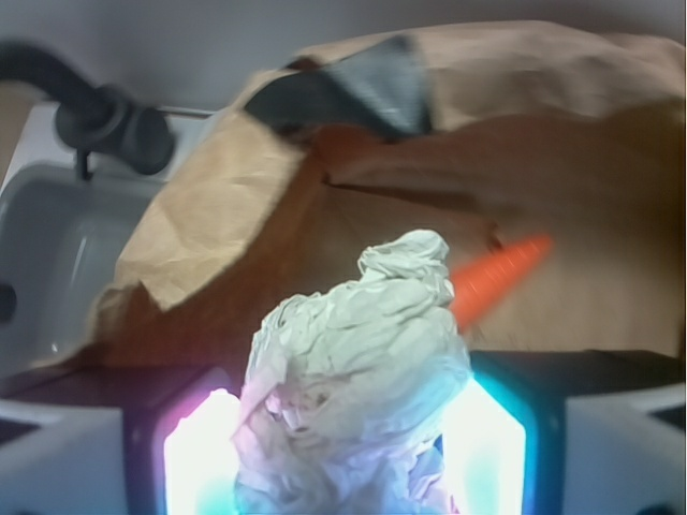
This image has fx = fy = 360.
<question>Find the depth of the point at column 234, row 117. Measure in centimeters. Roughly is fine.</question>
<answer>8 centimeters.</answer>
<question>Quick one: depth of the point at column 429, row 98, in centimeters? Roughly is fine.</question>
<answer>8 centimeters.</answer>
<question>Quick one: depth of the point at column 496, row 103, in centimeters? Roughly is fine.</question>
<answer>8 centimeters.</answer>
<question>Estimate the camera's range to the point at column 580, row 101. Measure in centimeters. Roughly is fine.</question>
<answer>8 centimeters.</answer>
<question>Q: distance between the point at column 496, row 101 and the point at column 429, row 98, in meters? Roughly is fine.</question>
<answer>0.02 meters.</answer>
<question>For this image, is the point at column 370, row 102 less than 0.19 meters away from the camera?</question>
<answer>Yes.</answer>
